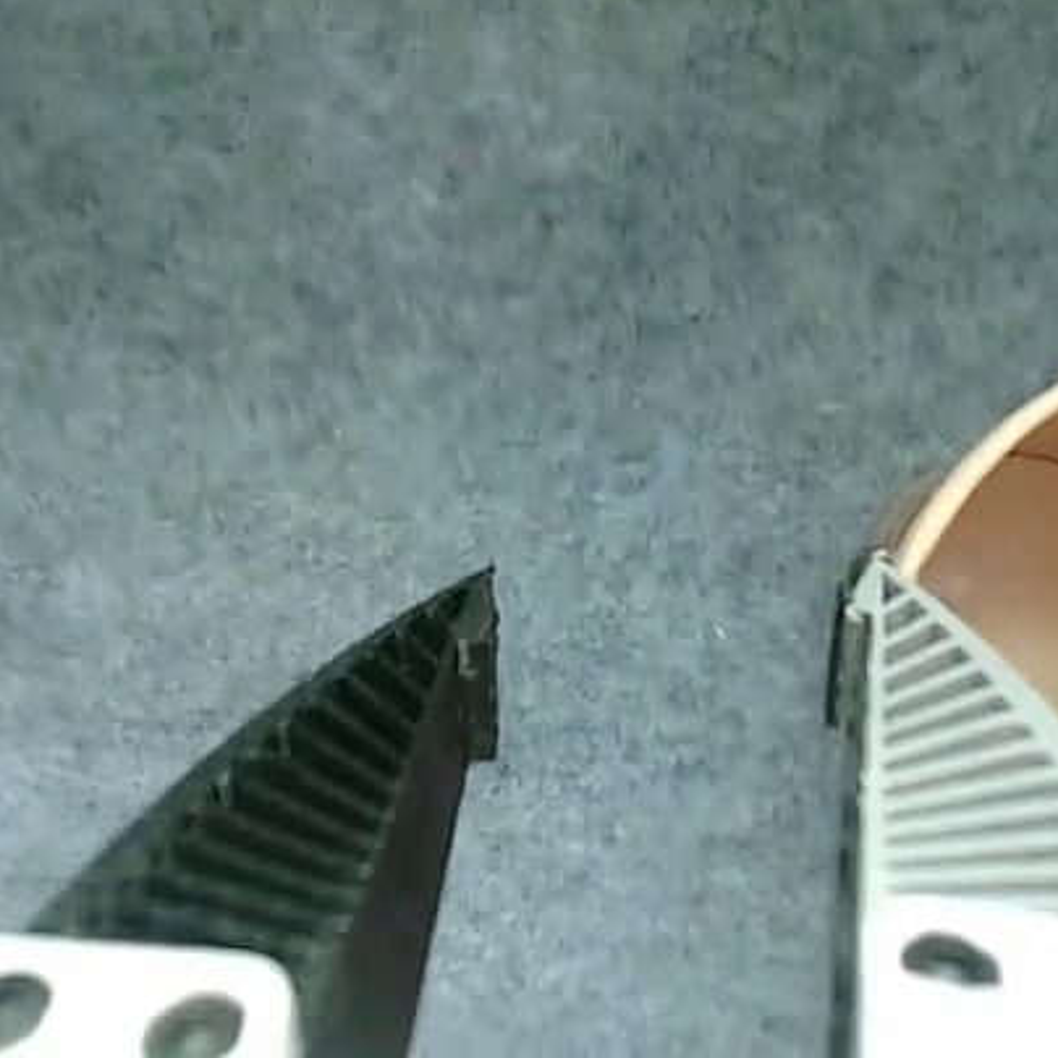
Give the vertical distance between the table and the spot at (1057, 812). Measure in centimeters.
About 13 cm

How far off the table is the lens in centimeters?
About 22 cm

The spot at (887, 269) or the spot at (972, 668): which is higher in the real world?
The spot at (972, 668)

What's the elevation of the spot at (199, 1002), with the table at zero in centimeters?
About 15 cm

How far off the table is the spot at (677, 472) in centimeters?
About 0 cm

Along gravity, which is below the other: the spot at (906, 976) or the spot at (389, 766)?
The spot at (389, 766)

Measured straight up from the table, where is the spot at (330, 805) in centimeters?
About 13 cm

